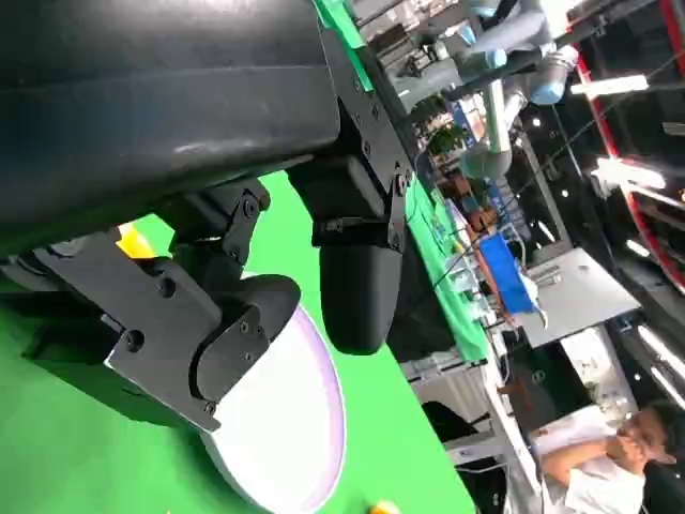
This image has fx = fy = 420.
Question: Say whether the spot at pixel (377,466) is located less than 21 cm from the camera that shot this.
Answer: No

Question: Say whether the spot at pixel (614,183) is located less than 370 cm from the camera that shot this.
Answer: No

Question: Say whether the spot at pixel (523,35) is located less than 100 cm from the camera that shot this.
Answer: No

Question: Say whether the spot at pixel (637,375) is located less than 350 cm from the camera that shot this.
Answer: No

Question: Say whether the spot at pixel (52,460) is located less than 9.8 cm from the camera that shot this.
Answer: No

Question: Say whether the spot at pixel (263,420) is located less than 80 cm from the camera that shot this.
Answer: Yes

